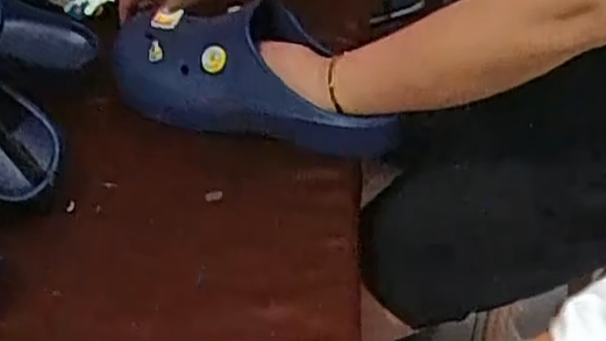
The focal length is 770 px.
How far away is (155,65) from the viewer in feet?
2.466

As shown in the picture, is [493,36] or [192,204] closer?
[493,36]

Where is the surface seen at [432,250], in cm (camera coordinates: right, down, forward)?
(14.5, 9.0, 86.4)

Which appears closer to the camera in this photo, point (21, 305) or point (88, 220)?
point (21, 305)

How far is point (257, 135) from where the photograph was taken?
29.12 inches

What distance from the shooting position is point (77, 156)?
703mm

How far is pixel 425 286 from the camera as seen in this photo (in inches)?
35.44

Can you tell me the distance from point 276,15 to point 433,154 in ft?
0.676

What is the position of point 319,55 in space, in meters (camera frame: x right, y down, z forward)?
(0.016, -0.111, 0.744)

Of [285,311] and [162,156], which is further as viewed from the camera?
[162,156]

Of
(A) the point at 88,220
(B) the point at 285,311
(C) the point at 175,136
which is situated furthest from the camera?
(C) the point at 175,136

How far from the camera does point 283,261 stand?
0.642m

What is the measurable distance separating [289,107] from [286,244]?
137 mm

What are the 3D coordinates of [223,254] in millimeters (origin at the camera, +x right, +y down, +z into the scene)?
(-67, 71, 646)

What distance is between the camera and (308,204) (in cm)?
68.6

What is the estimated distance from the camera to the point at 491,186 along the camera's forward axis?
78.8cm

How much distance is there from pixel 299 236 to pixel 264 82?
0.156 meters

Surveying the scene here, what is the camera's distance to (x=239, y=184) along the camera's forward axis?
0.708 metres

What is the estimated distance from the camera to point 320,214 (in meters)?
0.677

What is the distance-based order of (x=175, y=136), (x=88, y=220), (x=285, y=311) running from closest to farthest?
(x=285, y=311), (x=88, y=220), (x=175, y=136)

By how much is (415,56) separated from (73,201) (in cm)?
32.7

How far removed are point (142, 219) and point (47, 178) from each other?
0.089 metres

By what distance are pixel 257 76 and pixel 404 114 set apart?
0.463 feet
